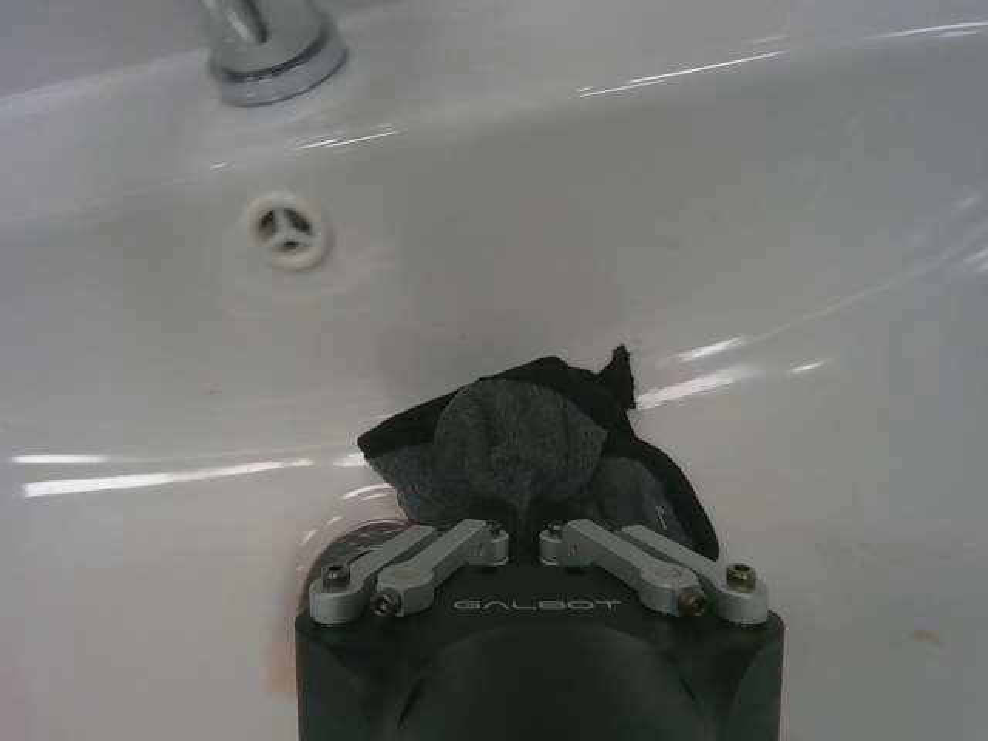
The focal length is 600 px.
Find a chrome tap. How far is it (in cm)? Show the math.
Position in the image: (272, 47)
Opposite edges: (210, 52), (345, 52)
Apparent span = 345 - 210 = 135 px
Physical span: about 4.7 cm
Distance from the camera = focal length * physical span / apparent span = 600 * 4.7 / 135 = 20.9 cm
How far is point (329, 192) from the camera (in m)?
0.202
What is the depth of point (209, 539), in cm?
24.9
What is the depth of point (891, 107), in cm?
17.7
